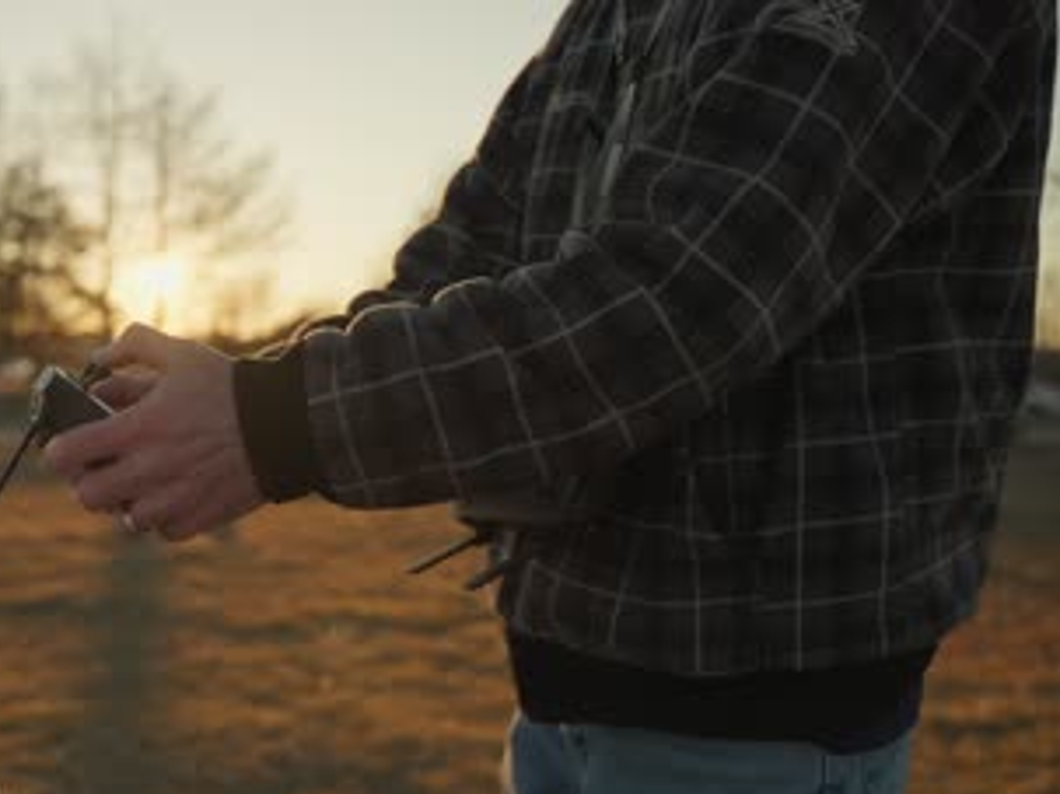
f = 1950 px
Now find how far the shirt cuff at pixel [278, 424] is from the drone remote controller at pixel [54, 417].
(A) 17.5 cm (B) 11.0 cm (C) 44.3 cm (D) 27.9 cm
(A) 17.5 cm
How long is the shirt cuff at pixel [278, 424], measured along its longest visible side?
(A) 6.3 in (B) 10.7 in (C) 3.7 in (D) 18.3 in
(C) 3.7 in
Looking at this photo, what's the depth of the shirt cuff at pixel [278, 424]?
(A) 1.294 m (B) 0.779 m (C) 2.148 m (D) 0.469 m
(A) 1.294 m
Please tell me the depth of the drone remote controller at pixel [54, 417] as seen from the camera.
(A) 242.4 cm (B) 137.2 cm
(B) 137.2 cm
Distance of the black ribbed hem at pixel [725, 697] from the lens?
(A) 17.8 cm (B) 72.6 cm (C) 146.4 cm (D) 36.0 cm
(C) 146.4 cm
